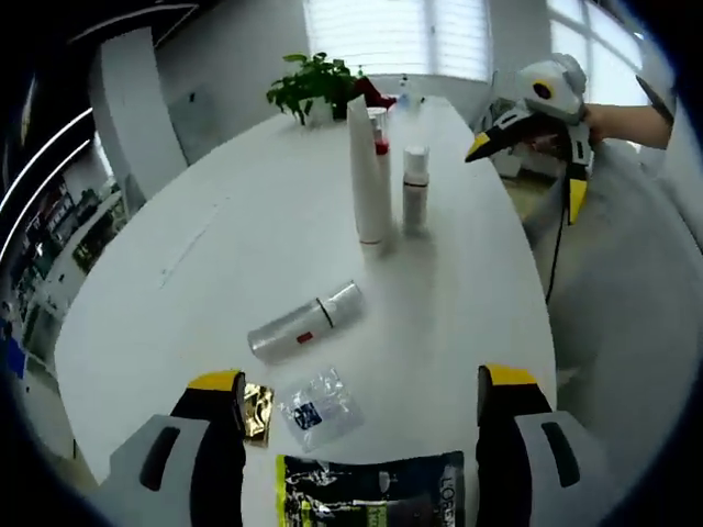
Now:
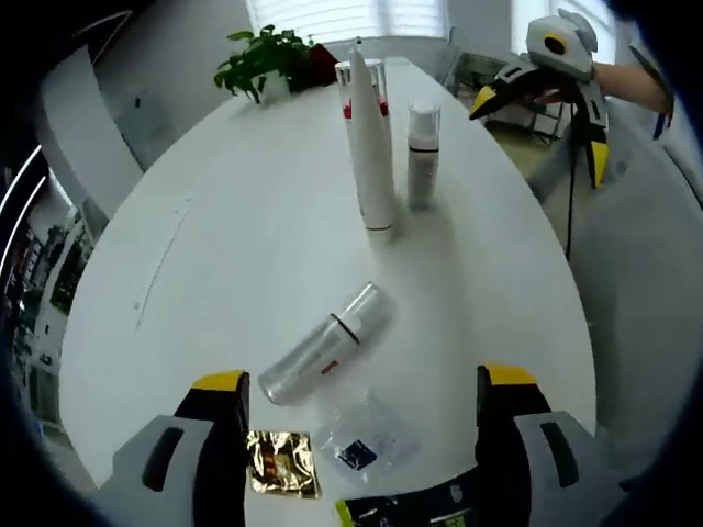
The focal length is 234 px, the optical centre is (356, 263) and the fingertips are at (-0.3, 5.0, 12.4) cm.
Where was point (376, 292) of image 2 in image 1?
[353, 287]
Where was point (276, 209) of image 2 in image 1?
[297, 218]
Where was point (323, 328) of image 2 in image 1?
[307, 308]
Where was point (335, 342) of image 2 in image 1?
[314, 320]
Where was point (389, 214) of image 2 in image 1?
[379, 232]
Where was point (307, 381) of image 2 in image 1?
[285, 346]
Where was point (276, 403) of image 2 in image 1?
[257, 357]
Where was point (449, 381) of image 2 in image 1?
[402, 372]
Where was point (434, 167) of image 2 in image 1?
[422, 199]
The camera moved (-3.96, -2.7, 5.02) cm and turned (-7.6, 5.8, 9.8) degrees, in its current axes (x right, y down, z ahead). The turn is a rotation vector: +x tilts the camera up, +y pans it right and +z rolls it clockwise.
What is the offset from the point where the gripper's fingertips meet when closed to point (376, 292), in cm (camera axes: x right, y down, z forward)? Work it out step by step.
Same point in image 1: (353, 287)
Lens distortion: small
Corrected for the turn = (353, 287) rotated by (7.6, -5.8, -9.8) degrees = (331, 258)
Disparity in x = 331 − 376 = -45 px
Pixels from centre = 331 − 356 = -25 px
Depth = (focal length × move right − pixels from centre × move ahead) ÷ disparity = (234 × (-3.96) − (-25) × 5.02) ÷ (-45) = (-926.64 − (-125.5)) ÷ (-45) = -801.14 ÷ (-45) = 17.8 cm
Right of the camera = (x − centre x) × depth ÷ focal length = (376 − 356) × 17.8 ÷ 234 = 1.5 cm
Down from the camera = (y − centre y) × depth ÷ focal length = (292 − 263) × 17.8 ÷ 234 = 2.2 cm
From the fingertips = (right, down, depth) − fingertips = (1.5, 2.2, 17.8) − (-0.3, 5.0, 12.4) = (1.8, -2.8, 5.4) cm
Between the fingers? no
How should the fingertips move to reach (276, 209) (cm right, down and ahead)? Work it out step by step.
Same point in image 1: (297, 218)
Lens distortion: too large to triangulate
Estimated depth ≈ 29.8 cm
Right of the camera ≈ -10.9 cm
Down from the camera ≈ -7.4 cm
From the fingertips = (right, down, depth) − fingertips = (-10.9, -7.4, 29.8) − (-0.3, 5.0, 12.4) = (-10.6, -12.4, 17.4) cm
Between the fingers? no
